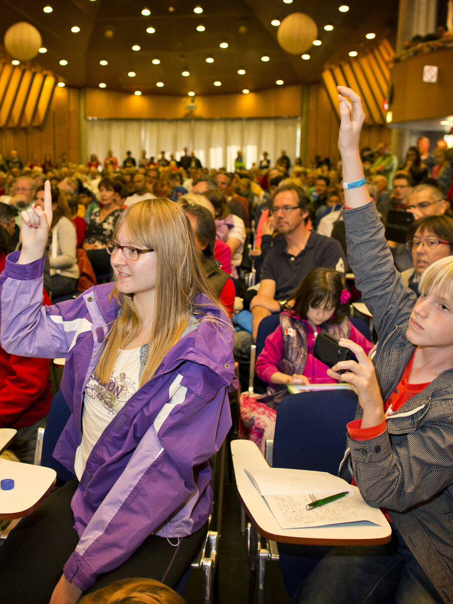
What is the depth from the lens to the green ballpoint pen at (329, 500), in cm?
148.7
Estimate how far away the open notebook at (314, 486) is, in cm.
153.7
